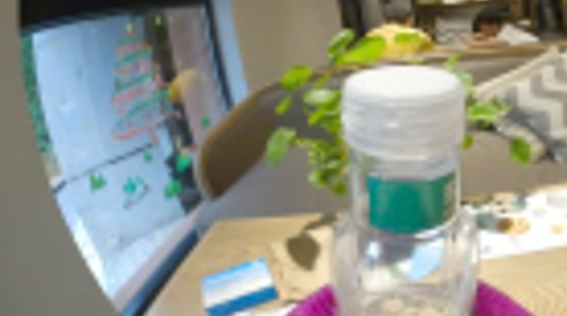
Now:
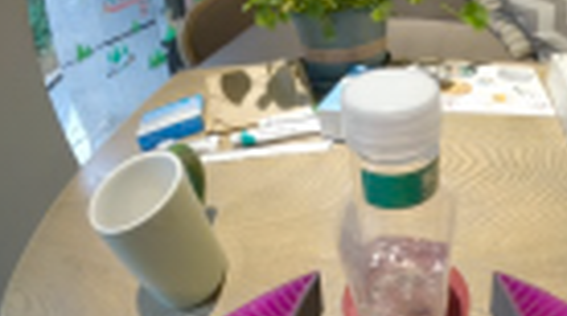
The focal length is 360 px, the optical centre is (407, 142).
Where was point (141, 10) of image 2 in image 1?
[151, 137]
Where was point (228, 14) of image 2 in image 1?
[241, 142]
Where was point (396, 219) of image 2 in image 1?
out of view
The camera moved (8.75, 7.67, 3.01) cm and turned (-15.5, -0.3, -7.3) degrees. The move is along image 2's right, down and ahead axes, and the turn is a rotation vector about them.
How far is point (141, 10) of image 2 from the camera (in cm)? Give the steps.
In image 1: (151, 137)
Lens distortion: too large to triangulate
Depth by eye: about 102.7 cm
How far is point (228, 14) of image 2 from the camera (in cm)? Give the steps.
In image 1: (241, 142)
Lens distortion: too large to triangulate
Depth by eye: about 123.6 cm
